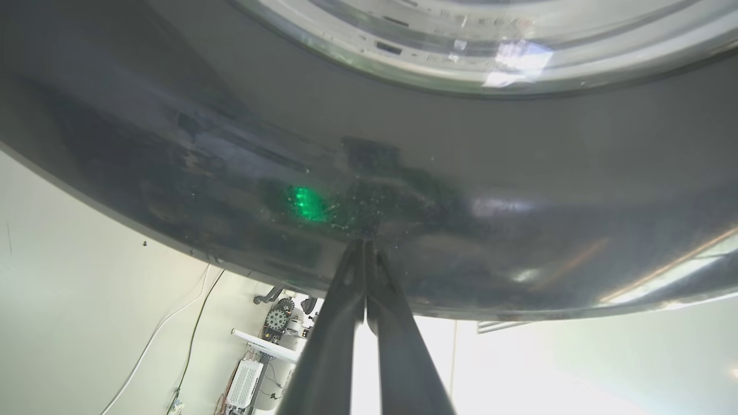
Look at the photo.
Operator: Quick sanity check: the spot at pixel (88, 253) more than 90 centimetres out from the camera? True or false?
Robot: False
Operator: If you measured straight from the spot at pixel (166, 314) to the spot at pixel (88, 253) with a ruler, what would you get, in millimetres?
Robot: Somewhere around 488 millimetres.
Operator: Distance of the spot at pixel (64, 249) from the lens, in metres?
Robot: The spot at pixel (64, 249) sits about 0.485 metres away.
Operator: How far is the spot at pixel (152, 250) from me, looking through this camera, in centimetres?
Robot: The spot at pixel (152, 250) sits about 77.9 centimetres away.
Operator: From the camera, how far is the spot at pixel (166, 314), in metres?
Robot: It's 0.943 metres away.
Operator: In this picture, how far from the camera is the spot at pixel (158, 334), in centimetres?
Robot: 90.5 centimetres, roughly.
